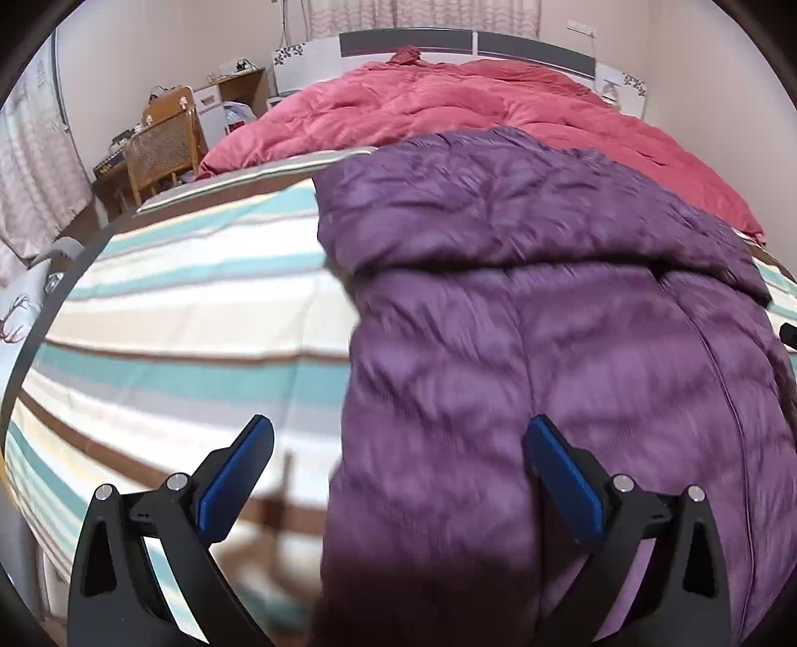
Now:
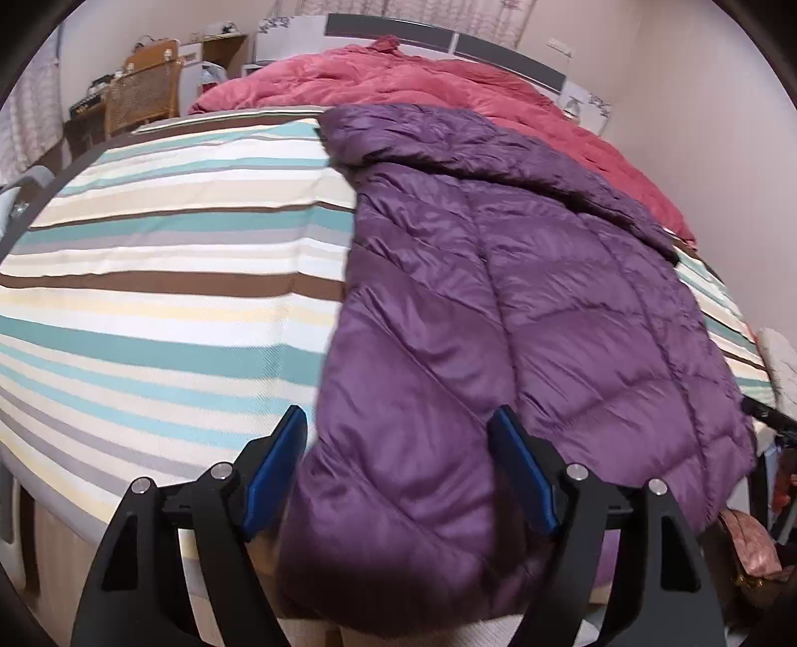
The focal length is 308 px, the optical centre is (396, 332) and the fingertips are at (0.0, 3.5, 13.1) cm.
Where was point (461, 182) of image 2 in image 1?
[508, 278]
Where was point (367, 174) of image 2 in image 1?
[367, 295]
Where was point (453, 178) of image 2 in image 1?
[496, 273]
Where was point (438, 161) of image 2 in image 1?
[471, 257]
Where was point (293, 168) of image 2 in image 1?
[282, 276]
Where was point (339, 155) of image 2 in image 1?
[332, 257]
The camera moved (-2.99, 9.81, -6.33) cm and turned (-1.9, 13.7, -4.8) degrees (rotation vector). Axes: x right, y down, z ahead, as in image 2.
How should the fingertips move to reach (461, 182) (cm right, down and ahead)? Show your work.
Same point in image 1: (508, 278)
Lens distortion: too large to triangulate
Depth ~ 23.6 cm
Right of the camera ~ 5.5 cm
Down from the camera ~ -12.8 cm
From the fingertips = (right, down, depth) - fingertips = (5.5, -12.8, 23.6) - (0.0, 3.5, 13.1) = (5.5, -16.3, 10.5) cm
Between the fingers? no
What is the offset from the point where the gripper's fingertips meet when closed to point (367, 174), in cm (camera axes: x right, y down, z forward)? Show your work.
Same point in image 1: (367, 295)
Lens distortion: too large to triangulate
Depth ~ 22.5 cm
Right of the camera ~ -2.3 cm
Down from the camera ~ -12.8 cm
From the fingertips = (right, down, depth) - fingertips = (-2.3, -12.8, 22.5) - (0.0, 3.5, 13.1) = (-2.3, -16.3, 9.4) cm
Between the fingers? no
